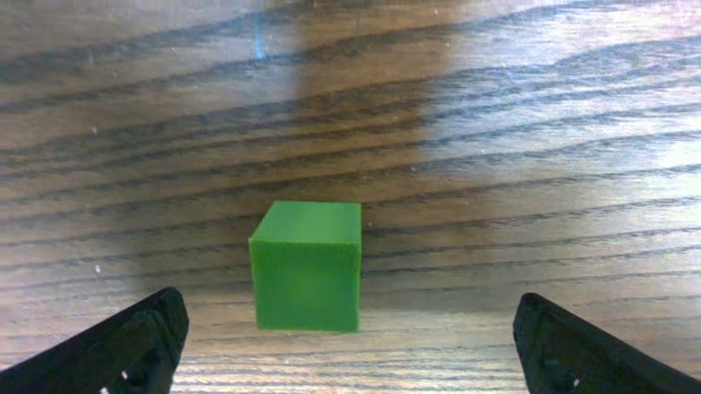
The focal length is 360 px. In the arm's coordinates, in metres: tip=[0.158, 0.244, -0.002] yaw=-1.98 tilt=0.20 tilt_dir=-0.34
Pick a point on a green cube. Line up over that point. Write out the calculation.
Green cube: at (305, 266)
Spot straight below the gripper: (350, 310)
Error right in the picture ≈ -0.010 m
Error up in the picture ≈ 0.018 m
Picture right, in the arm's axes = (cos(yaw), sin(yaw)) = (cos(-1.98), sin(-1.98)) = (-0.398, -0.917)
Picture up, in the arm's axes = (-sin(yaw), cos(yaw)) = (0.917, -0.398)
Move = error right * picture right + error up * picture up = -0.010 * (-0.398, -0.917) + 0.018 * (0.917, -0.398) = (0.020, 0.002) m
Goal = tip + move = (0.158, 0.244) + (0.020, 0.002) = (0.178, 0.246) m
Length of the move = sqrt(0.020^2 + 0.002^2) = 0.02010 m
Lined up before moving (within 0.02 m)? 0.02010 >= 0.02, so no
